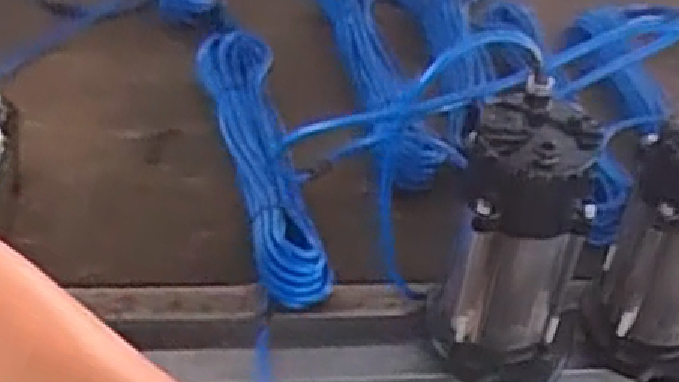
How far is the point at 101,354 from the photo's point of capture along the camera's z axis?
42.7 centimetres

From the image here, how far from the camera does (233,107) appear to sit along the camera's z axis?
1.007 metres

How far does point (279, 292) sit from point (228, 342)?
0.068 m

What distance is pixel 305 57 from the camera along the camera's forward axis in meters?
1.359

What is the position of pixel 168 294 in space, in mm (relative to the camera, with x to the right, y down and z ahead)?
(-139, 87, 862)

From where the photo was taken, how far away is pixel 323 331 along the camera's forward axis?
0.863 m

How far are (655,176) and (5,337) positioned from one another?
18.22 inches

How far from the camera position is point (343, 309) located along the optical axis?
0.868 meters

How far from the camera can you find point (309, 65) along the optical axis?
135.6 centimetres

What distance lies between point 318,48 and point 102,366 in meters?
0.956

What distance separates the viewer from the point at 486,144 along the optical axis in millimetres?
675

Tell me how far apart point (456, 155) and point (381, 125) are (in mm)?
72

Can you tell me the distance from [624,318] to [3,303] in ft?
1.660

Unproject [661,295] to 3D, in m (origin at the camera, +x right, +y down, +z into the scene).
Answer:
(0.252, 0.082, 0.764)

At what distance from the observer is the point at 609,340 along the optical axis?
82.2cm

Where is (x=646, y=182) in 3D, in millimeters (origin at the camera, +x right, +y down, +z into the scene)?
(222, -7, 711)

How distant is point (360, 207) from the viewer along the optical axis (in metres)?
0.963
